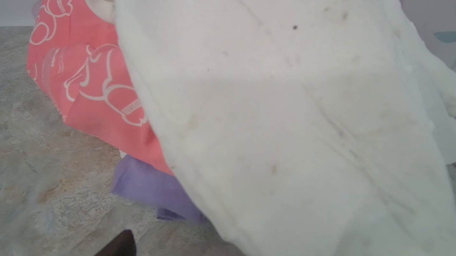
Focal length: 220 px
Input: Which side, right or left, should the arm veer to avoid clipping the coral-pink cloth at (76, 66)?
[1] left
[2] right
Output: [2]
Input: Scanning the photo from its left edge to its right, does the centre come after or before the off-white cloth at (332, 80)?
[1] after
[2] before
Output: [2]
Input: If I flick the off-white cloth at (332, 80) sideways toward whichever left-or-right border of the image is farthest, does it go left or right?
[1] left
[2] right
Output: [1]
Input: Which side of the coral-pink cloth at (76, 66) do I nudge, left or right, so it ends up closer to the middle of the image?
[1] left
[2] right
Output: [1]
